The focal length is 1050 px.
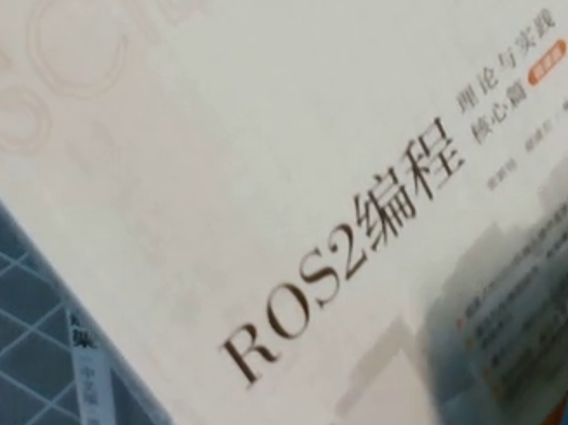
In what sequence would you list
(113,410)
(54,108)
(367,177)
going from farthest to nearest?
(113,410) > (367,177) > (54,108)

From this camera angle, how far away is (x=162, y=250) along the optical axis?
0.235 metres

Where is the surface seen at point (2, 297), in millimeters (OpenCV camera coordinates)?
(-180, 54, 665)

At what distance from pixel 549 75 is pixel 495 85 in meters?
0.028

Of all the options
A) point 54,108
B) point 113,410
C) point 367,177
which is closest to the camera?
point 54,108

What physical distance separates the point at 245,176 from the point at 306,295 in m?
0.037

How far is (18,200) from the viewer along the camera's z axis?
0.697 ft

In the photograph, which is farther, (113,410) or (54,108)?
(113,410)

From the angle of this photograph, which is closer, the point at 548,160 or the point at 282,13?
the point at 282,13

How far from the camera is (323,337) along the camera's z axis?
0.271 meters

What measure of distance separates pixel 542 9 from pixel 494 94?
3.5cm

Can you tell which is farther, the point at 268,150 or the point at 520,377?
the point at 520,377

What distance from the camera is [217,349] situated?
247 mm

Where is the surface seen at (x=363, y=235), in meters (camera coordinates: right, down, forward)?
(0.021, 0.006, 0.281)

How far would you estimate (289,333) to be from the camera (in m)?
0.263

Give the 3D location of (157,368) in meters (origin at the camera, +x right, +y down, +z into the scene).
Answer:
(-0.029, 0.035, 0.235)

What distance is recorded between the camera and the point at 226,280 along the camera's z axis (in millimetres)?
248

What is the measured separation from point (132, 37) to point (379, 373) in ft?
0.386

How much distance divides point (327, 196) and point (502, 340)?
91mm

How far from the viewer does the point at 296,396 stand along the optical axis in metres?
0.266

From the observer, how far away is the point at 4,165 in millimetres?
210

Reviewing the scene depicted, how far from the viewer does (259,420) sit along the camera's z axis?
25.8 cm

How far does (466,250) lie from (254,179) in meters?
0.086
